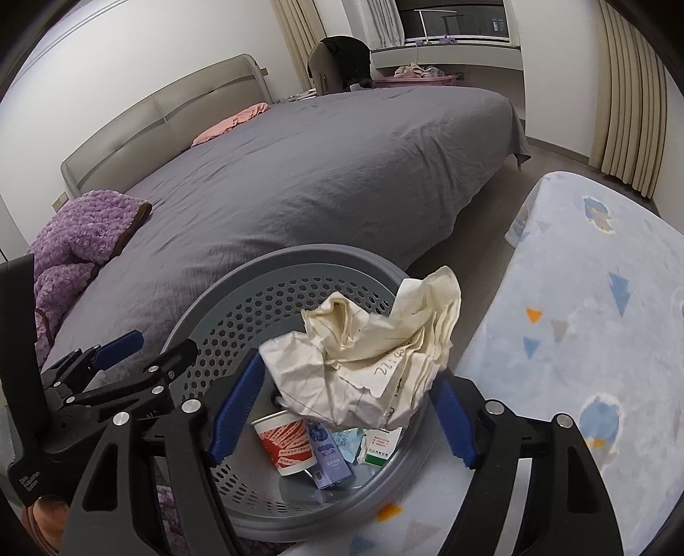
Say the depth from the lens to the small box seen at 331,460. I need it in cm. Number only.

31.0

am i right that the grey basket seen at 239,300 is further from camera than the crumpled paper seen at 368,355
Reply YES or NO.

YES

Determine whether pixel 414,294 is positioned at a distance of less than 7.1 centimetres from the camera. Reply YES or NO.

NO

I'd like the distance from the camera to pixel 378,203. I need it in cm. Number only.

43.2

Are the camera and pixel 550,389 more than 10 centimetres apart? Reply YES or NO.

YES

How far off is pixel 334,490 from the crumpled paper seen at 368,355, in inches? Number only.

12.3

